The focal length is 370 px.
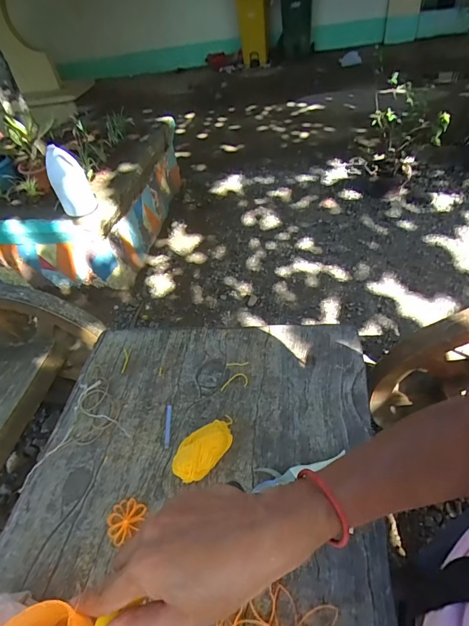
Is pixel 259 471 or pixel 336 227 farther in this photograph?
pixel 336 227

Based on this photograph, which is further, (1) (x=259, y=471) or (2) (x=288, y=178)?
(2) (x=288, y=178)

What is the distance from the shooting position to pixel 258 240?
2.271 metres

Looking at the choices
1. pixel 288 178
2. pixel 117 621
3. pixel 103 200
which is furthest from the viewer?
pixel 288 178

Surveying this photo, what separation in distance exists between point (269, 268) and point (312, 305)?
36.8 cm

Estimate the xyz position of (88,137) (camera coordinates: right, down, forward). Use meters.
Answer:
(-0.831, -0.996, 2.086)

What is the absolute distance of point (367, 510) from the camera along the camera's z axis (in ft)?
0.855

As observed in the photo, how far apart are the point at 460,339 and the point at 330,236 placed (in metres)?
1.427

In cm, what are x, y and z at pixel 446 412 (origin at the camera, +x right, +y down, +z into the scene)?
(17.4, 8.1, 30.1)

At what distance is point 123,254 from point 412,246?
5.295ft

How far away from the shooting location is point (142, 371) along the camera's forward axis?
805 mm

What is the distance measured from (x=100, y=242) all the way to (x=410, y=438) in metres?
1.726

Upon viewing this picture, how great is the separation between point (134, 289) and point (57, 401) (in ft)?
2.355

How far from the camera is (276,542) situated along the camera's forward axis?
22.4 centimetres

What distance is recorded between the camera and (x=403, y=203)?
2474 millimetres

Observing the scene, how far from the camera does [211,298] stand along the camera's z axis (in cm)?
197.3

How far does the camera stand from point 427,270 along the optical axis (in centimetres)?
196.0

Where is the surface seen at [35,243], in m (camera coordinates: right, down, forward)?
(-0.987, -0.342, 1.818)

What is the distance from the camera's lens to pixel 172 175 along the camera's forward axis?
8.134ft

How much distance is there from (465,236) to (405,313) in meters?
0.711

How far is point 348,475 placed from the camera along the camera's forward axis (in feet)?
0.866

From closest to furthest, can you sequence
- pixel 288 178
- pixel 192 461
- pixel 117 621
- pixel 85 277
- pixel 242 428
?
1. pixel 117 621
2. pixel 192 461
3. pixel 242 428
4. pixel 85 277
5. pixel 288 178

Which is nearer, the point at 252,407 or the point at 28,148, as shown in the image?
the point at 252,407
